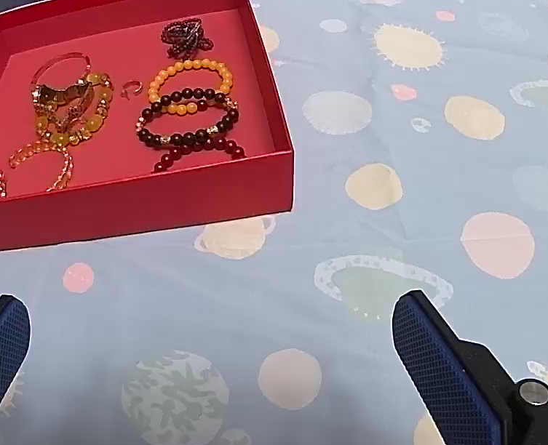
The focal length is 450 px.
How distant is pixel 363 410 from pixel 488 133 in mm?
208

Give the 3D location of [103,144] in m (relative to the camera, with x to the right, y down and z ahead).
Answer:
(-0.119, -0.054, 0.297)

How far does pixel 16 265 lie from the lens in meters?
0.242

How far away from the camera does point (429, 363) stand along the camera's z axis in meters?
0.092

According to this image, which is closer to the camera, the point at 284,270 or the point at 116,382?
the point at 116,382

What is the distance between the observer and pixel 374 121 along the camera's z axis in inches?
11.84

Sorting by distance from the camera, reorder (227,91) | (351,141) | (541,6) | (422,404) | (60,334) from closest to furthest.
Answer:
(422,404) < (60,334) < (351,141) < (227,91) < (541,6)

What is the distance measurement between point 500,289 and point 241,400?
14.9cm

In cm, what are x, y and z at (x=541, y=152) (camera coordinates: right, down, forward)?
(19.4, -4.4, 28.0)

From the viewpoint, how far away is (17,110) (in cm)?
32.3

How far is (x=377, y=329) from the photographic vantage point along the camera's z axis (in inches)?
8.66

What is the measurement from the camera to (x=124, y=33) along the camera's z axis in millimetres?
376

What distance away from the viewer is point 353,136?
0.961 feet

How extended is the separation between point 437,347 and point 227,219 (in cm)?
18.2

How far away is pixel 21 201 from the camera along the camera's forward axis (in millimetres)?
211

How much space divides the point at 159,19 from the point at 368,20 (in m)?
0.194

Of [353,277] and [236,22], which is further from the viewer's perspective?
[236,22]

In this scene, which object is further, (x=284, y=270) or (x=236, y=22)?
(x=236, y=22)

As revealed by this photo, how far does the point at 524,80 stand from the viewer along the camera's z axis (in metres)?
0.324

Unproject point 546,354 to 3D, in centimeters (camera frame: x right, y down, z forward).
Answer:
(14.7, 7.3, 20.3)

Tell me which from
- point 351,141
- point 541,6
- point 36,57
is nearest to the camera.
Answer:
point 351,141

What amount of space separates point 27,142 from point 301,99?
0.686 ft

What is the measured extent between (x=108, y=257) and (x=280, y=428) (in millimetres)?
135
